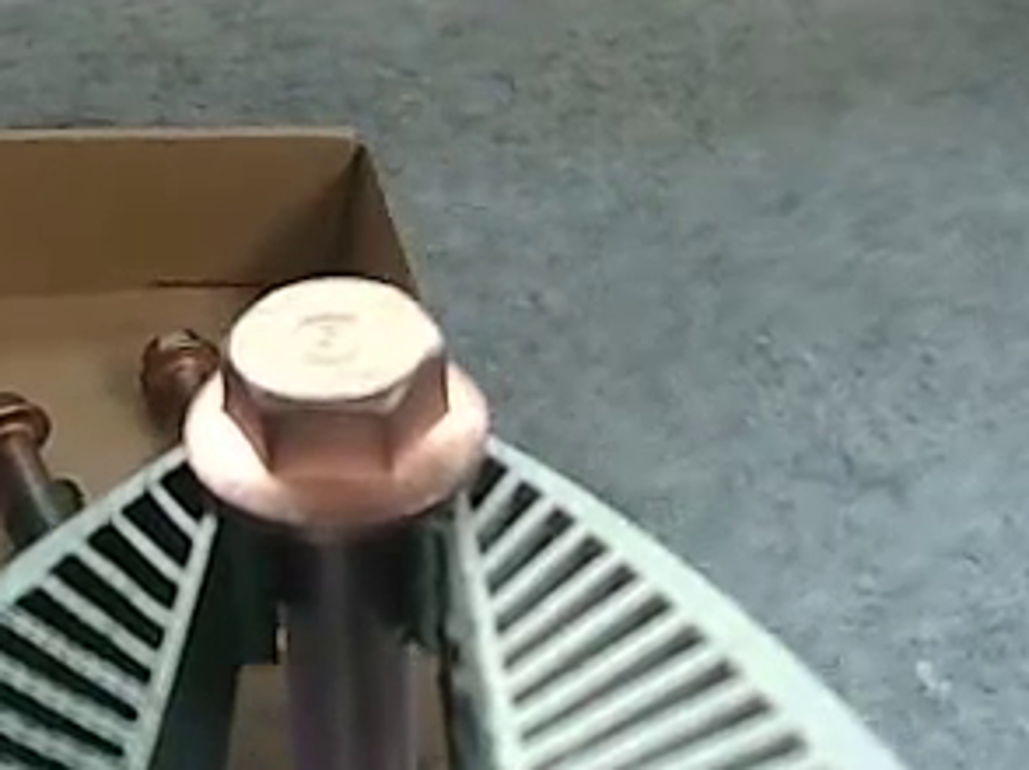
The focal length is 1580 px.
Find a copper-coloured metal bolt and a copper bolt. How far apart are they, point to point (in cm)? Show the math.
Copper-coloured metal bolt: pixel (337, 425), depth ≈ 11.5 cm
Copper bolt: pixel (183, 358), depth ≈ 38.3 cm
Offset in the image plane ≈ 5.0 cm
Depth offset = 38.3 - 11.5 = 26.8 cm
Total distance = √(offset in the image plane² + depth offset²) = √(5.0² + 26.8²) = 27.3 cm
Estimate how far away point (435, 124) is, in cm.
50.9
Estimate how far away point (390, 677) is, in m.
0.126
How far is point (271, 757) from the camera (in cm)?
31.2
